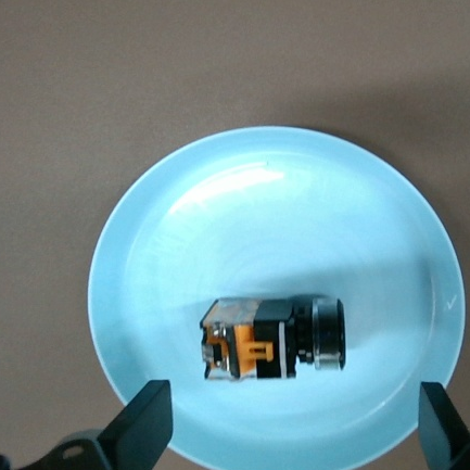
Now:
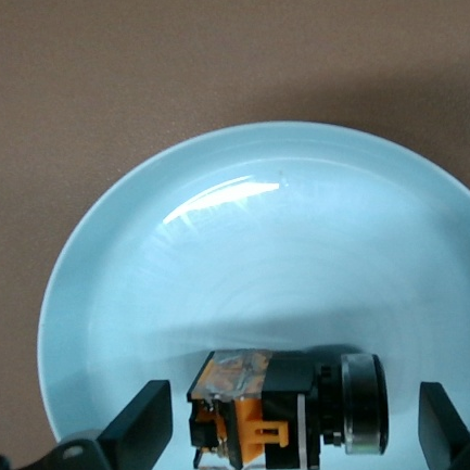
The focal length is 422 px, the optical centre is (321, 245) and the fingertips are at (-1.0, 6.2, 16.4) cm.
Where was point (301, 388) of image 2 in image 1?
[282, 318]
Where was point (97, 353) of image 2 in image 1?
[130, 302]
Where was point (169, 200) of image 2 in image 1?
[184, 184]
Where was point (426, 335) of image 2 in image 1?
[377, 286]
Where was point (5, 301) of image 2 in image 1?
[59, 263]
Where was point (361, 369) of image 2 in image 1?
[327, 308]
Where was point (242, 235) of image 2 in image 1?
[239, 210]
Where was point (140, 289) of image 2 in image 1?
[161, 252]
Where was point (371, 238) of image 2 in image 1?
[336, 213]
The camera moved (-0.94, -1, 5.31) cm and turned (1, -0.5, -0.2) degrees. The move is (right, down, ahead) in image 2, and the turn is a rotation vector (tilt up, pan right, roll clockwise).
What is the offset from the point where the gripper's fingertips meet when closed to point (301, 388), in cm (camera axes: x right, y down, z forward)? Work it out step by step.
In image 1: (282, 318)
Lens distortion: small
Without the rotation = (282, 318) rotated by (-1, 0.5, 0.2) degrees = (285, 325)
Disparity in y = 325 - 388 = -63 px
Pixels from centre = 325 - 245 = 80 px
Depth = (focal length × move down - pixels from centre × move ahead) / disparity = (422 × (-1) - 80 × 5.31) / (-63) = (-422 - 424.8) / (-63) = -846.8 / (-63) = 13.4 cm
Right of the camera = (x - centre x) × depth / focal length = (301 - 321) × 13.4 / 422 = -0.6 cm
Down from the camera = (y - centre y) × depth / focal length = (388 - 245) × 13.4 / 422 = 4.5 cm
From the fingertips = (right, down, depth) - fingertips = (-0.6, 4.5, 13.4) - (-1.0, 6.2, 16.4) = (0.4, -1.7, -3.0) cm
Between the fingers? no
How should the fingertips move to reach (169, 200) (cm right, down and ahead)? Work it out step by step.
In image 1: (184, 184)
Lens distortion: small
Without the rotation = (184, 184) rotated by (-1, 0.5, 0.2) degrees = (189, 191)
Disparity in x = 189 - 169 = 20 px
Pixels from centre = 189 - 321 = -132 px
Depth = (focal length × move right - pixels from centre × move ahead) / disparity = (422 × (-0.94) - (-132) × 5.31) / 20 = (-396.68 - (-700.92)) / 20 = 304.24 / 20 = 15.2 cm
Right of the camera = (x - centre x) × depth / focal length = (169 - 321) × 15.2 / 422 = -5.5 cm
Down from the camera = (y - centre y) × depth / focal length = (200 - 245) × 15.2 / 422 = -1.6 cm
From the fingertips = (right, down, depth) - fingertips = (-5.5, -1.6, 15.2) - (-1.0, 6.2, 16.4) = (-4.5, -7.8, -1.2) cm
Between the fingers? no
